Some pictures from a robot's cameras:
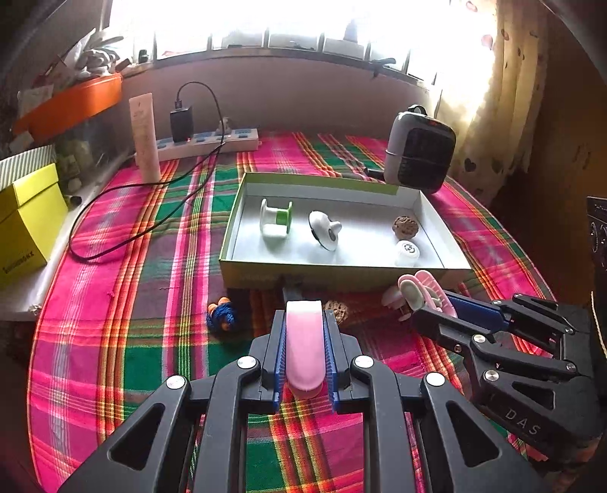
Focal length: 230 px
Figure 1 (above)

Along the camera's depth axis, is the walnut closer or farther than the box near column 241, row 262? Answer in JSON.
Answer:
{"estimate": "farther"}
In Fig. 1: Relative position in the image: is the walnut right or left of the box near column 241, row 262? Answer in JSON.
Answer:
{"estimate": "right"}
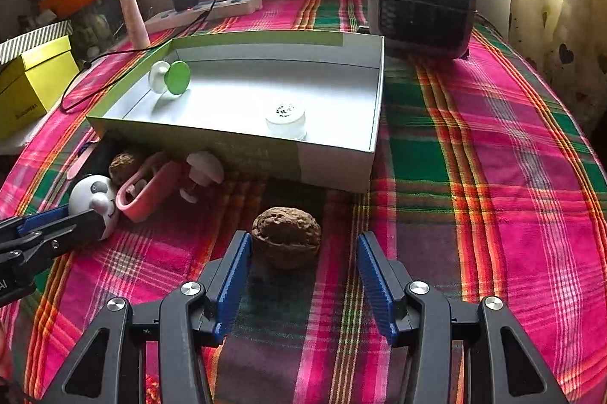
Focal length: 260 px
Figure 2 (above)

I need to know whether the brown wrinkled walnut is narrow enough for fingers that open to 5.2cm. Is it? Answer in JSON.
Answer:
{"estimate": true}
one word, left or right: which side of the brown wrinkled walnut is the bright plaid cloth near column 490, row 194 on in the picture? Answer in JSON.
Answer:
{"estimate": "right"}
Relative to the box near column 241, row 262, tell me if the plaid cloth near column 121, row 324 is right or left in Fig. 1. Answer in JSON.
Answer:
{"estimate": "left"}
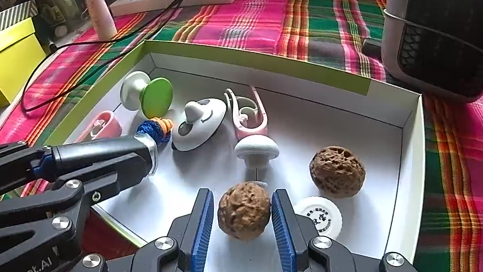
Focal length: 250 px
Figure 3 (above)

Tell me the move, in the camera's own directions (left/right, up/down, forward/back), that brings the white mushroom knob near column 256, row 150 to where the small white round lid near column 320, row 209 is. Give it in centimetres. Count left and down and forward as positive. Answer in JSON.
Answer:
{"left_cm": -3.1, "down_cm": 2.9, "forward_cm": -2.3}
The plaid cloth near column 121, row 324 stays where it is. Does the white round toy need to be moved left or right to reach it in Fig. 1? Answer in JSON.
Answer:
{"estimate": "left"}
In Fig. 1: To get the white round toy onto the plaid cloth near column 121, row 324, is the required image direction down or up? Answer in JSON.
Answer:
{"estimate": "down"}
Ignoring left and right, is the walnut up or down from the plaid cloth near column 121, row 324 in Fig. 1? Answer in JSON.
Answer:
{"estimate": "up"}
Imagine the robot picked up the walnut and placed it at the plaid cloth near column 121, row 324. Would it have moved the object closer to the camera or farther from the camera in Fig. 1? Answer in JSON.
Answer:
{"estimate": "closer"}
